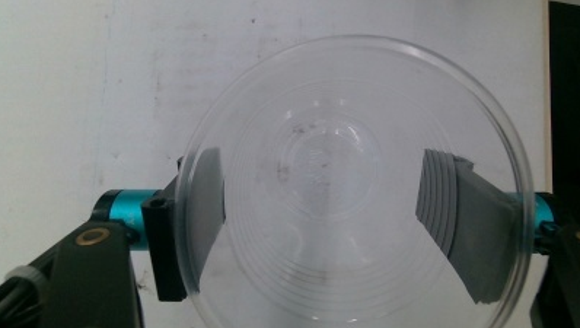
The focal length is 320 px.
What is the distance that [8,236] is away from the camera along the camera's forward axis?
0.700 feet

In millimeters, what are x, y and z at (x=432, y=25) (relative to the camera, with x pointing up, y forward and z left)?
(96, 217, -98)

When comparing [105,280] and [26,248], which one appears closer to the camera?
[105,280]

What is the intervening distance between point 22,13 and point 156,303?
0.228 m

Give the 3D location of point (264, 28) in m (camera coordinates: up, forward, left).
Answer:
(0.095, 0.221, 0.018)

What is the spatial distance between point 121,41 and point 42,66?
0.193ft

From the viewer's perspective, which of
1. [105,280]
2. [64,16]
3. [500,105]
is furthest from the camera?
[64,16]

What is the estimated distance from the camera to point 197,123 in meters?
0.216

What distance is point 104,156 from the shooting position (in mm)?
216

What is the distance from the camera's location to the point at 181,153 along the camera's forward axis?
0.214 metres

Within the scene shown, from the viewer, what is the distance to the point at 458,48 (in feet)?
0.703

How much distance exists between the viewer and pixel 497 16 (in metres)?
0.216

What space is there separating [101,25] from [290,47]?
0.137 m

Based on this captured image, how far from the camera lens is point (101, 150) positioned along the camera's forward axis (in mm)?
217

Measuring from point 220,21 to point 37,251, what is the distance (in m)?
0.200

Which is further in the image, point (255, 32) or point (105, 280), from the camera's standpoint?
point (255, 32)

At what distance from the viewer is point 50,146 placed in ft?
0.718
